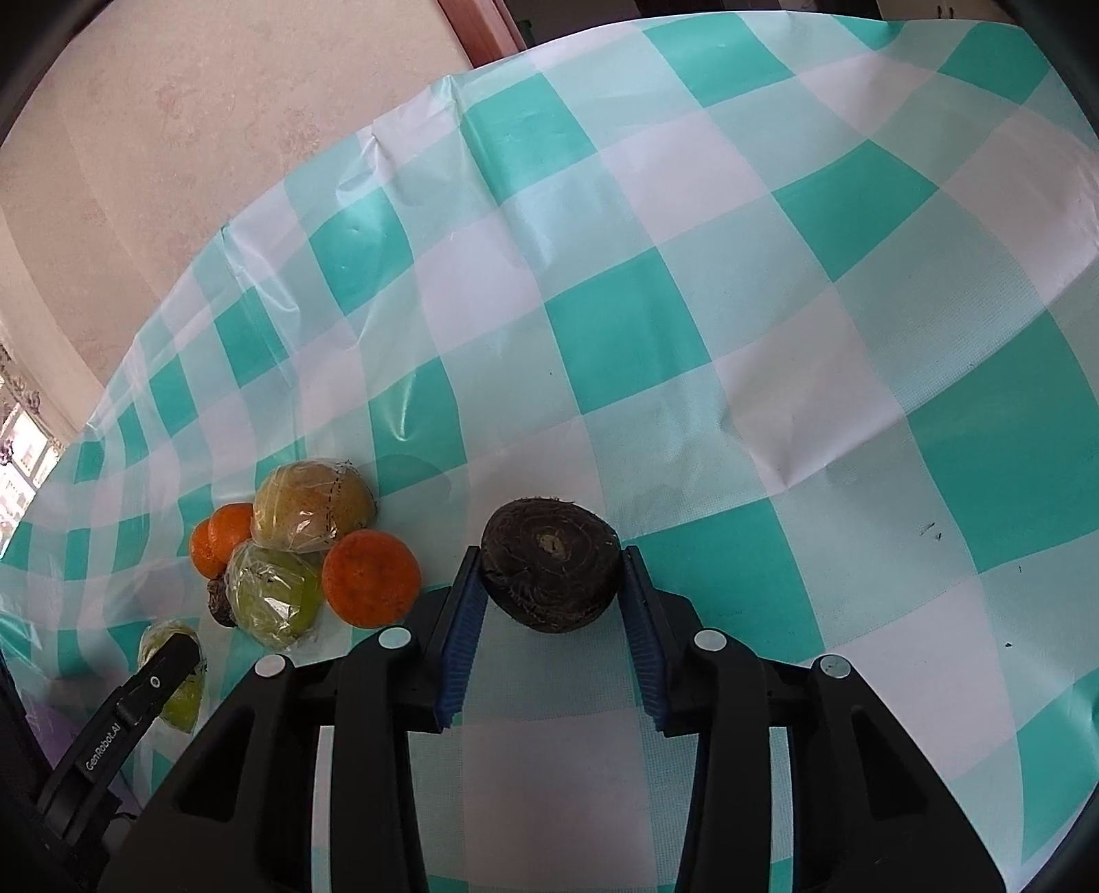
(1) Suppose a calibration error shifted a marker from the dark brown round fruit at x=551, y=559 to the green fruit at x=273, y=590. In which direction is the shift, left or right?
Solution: left
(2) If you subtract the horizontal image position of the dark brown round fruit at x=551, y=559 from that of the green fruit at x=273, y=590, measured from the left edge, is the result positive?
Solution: no
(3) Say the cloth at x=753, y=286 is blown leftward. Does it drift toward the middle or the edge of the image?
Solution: the middle
